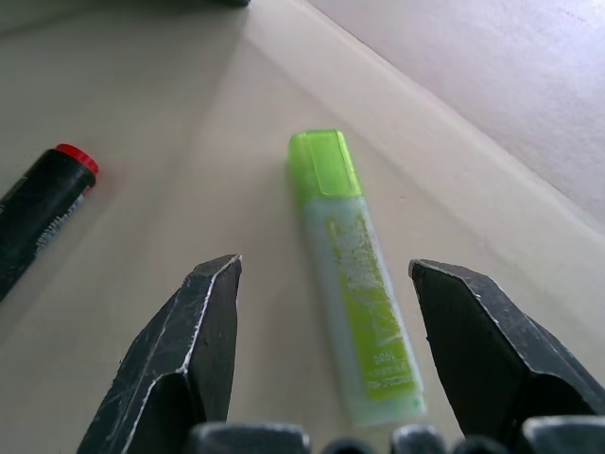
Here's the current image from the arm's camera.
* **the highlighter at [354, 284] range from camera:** 12.3 cm.
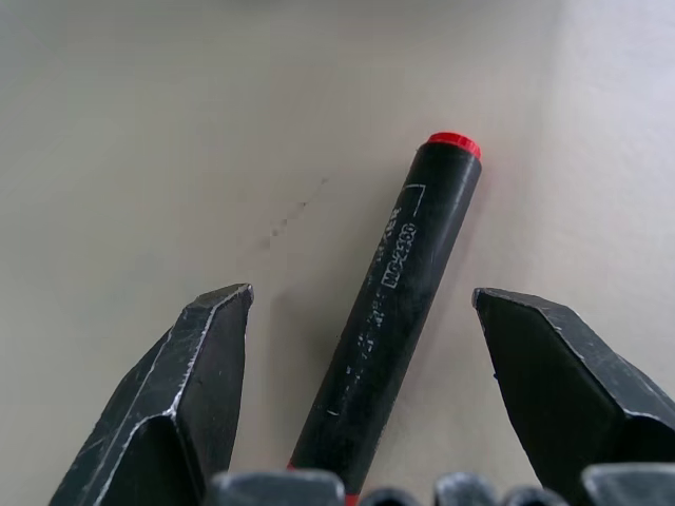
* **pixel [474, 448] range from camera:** 9.8 cm.
